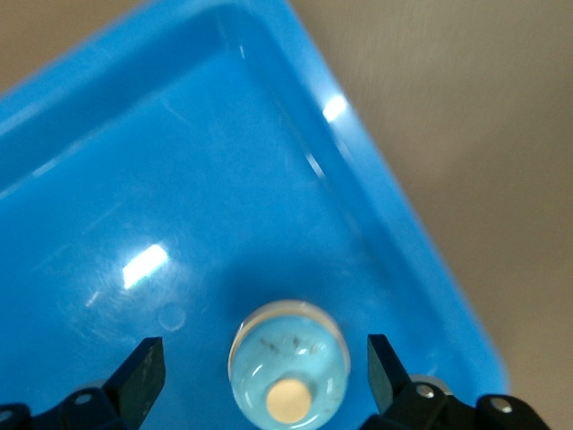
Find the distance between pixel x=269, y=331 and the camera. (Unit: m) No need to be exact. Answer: 0.16 m
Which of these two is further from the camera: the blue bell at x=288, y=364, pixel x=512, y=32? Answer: pixel x=512, y=32
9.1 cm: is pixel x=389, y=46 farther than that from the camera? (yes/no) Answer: yes
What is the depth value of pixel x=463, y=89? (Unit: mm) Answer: 189 mm
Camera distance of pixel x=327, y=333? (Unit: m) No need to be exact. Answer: 0.17 m
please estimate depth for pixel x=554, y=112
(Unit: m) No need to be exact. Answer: 0.19 m
